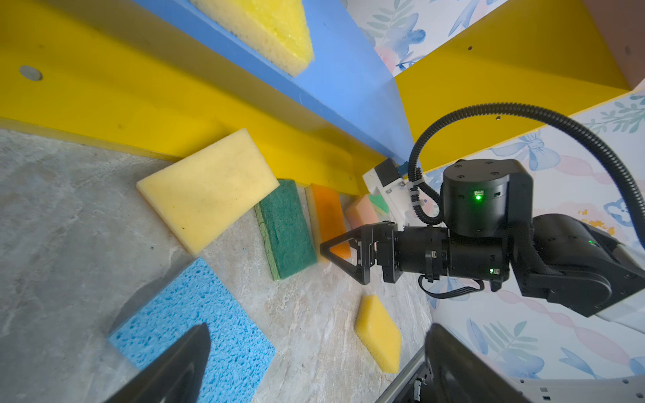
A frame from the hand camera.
Q1. Going to the green sponge seen at (278, 209) after the yellow sponge seen at (375, 328), would the gripper head left or right?
[1] right [2] left
A1. [2]

Q2. Putting the yellow sponge seen at (375, 328) and the green sponge seen at (278, 209) in a lunchbox without changing their sideways order in the image, on which side does the yellow sponge seen at (375, 328) end up: left or right?
[1] right [2] left
A2. [1]

